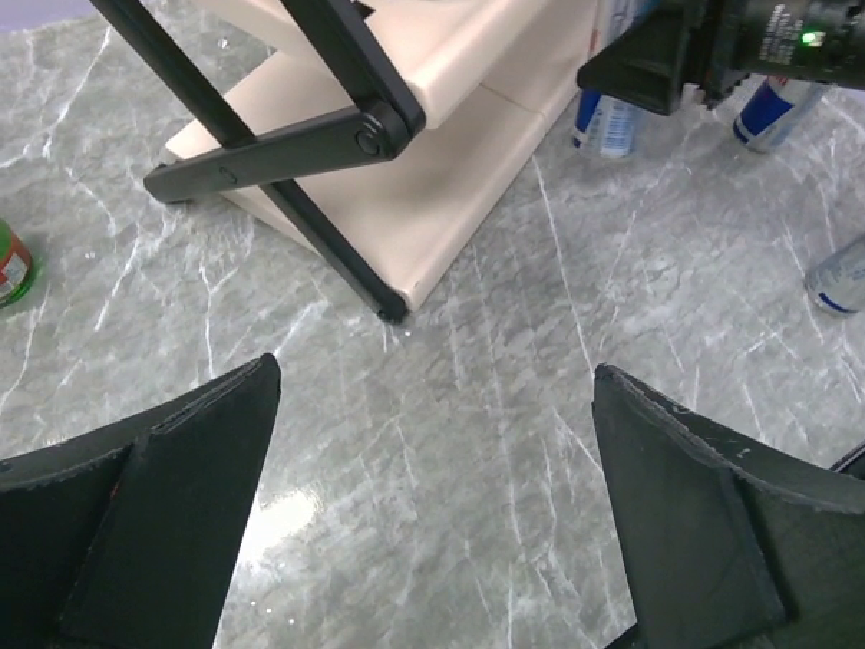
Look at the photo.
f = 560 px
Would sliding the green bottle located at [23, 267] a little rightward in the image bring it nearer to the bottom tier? yes
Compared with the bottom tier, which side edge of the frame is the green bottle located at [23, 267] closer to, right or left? left
